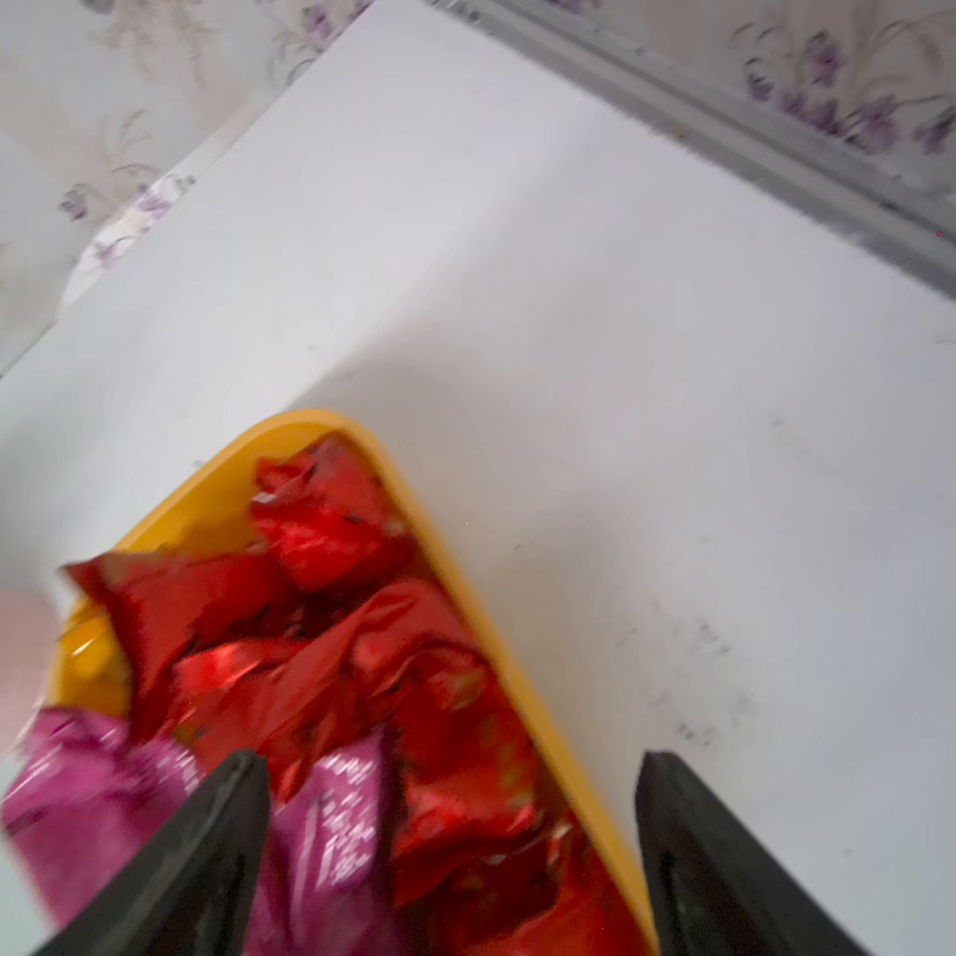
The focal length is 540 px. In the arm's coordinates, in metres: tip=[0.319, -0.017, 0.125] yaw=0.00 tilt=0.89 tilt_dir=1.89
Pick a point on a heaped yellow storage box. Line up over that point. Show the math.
Heaped yellow storage box: at (199, 519)
Where the gripper would land: (531, 747)
Gap right in the picture ≈ -0.126 m
Gap up in the picture ≈ 0.073 m
Picture right, in the arm's axes = (cos(yaw), sin(yaw)) = (cos(0.00), sin(0.00)) = (1.000, 0.000)
Picture up, in the arm's axes = (-sin(yaw), cos(yaw)) = (0.000, 1.000)
Move = gap right · picture right + gap up · picture up = -0.126 · (1.000, 0.000) + 0.073 · (0.000, 1.000) = (-0.126, 0.073) m
New position = tip + move = (0.319, -0.017) + (-0.126, 0.073) = (0.193, 0.056) m
Distance to move = √((-0.126)² + 0.073²) = 0.146 m
Lined up to begin with (within 0.02 m)? 0.146 ≥ 0.02, so no
